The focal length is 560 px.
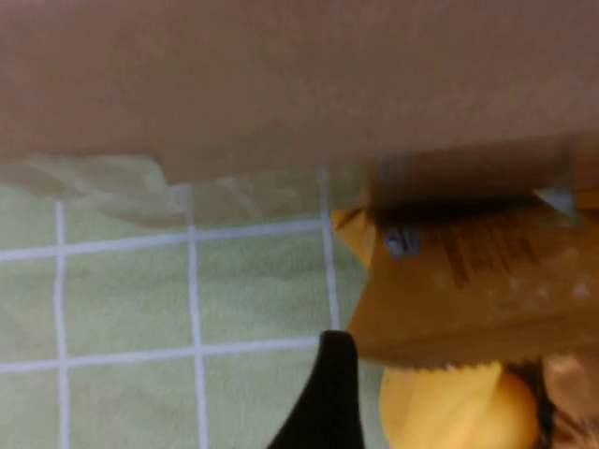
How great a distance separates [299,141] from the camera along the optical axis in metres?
0.10

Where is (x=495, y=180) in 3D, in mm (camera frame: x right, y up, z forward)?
(47, 12, 135)

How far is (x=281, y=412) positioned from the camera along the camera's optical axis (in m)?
0.19

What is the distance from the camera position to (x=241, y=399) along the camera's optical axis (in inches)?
7.43

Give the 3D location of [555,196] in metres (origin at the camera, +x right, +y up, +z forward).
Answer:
(0.085, 0.012, 0.188)

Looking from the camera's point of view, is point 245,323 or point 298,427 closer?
point 298,427

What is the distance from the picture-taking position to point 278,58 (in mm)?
68

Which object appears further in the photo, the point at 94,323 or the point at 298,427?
the point at 94,323

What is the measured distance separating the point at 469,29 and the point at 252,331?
0.14 meters

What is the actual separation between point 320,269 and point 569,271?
8.4 cm

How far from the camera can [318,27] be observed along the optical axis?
0.06m

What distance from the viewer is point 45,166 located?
0.316ft

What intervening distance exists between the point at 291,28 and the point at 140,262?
151 millimetres

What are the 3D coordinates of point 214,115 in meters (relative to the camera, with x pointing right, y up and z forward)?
(-0.012, 0.017, 0.082)

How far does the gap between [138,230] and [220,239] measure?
3.0 cm

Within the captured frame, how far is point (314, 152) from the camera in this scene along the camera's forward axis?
103mm

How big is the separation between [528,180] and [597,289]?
3.1 cm

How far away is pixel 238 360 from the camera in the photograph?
0.625ft

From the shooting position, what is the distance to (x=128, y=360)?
194mm

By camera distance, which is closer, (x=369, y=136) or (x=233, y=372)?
(x=369, y=136)

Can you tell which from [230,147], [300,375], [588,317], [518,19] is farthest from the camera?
[300,375]

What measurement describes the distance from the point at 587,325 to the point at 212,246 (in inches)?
4.75

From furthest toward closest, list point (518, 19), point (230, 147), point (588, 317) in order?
point (588, 317), point (230, 147), point (518, 19)
